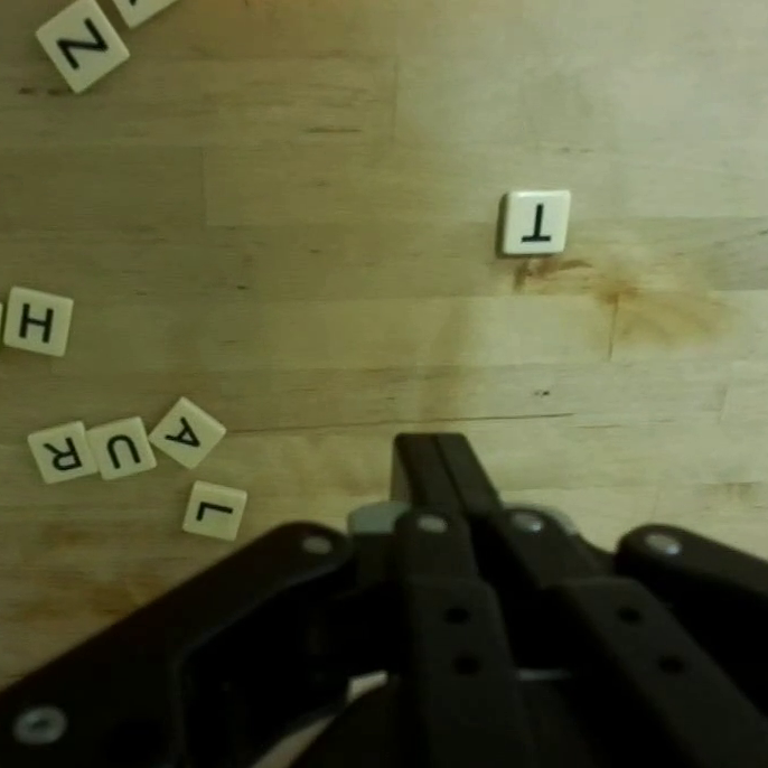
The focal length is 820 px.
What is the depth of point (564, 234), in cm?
24.9
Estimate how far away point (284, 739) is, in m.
0.116
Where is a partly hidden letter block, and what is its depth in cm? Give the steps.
Location: (189, 432)
Endpoints: (166, 416), (210, 453)
Size in the image = √((210 - 166)² + (453 - 416)²) = 57 px
True size ≈ 1.9 cm
Depth = focal length · true size / size in the image = 820 · 1.9 / 57 = 27.3 cm
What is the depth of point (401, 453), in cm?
15.9
